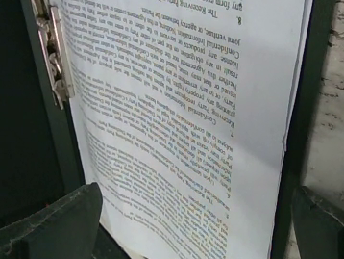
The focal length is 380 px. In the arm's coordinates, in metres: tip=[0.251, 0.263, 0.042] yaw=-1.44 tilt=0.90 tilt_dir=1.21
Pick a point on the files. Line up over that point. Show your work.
Files: at (179, 104)
Where the gripper would land: (245, 169)
Gap right in the image: about -0.045 m
Gap up in the image: about 0.017 m
Image right, in the arm's axes = (cos(yaw), sin(yaw)) = (cos(-1.44), sin(-1.44)) = (0.130, -0.991)
Image up, in the arm's axes = (-sin(yaw), cos(yaw)) = (0.991, 0.130)
Move = gap right * image right + gap up * image up = -0.045 * (0.130, -0.991) + 0.017 * (0.991, 0.130) = (0.011, 0.047) m
New position = tip + move = (0.251, 0.263) + (0.011, 0.047) = (0.262, 0.310) m
Length of the move = sqrt(0.011^2 + 0.047^2) = 0.048 m
Already lined up (within 0.02 m)? 0.048 >= 0.02, so no
